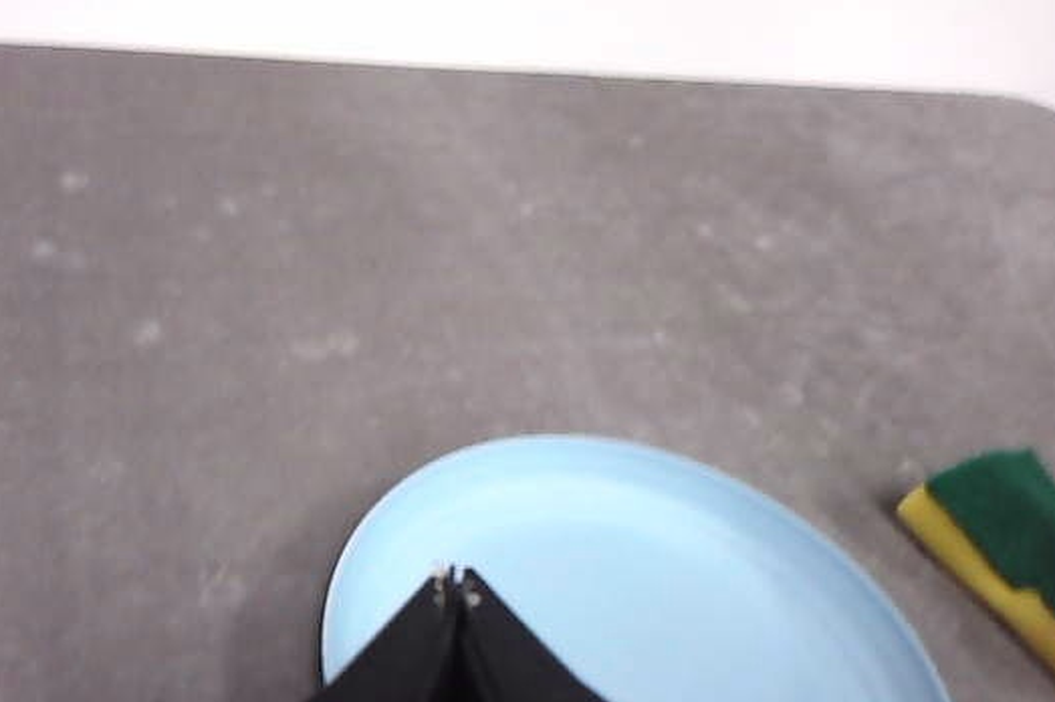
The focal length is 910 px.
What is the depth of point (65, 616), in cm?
28.7
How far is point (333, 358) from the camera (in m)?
0.42
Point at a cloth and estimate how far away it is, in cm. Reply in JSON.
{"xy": [1017, 547], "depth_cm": 36.5}
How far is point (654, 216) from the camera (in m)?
0.60
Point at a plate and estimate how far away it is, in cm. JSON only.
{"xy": [664, 636], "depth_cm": 32.0}
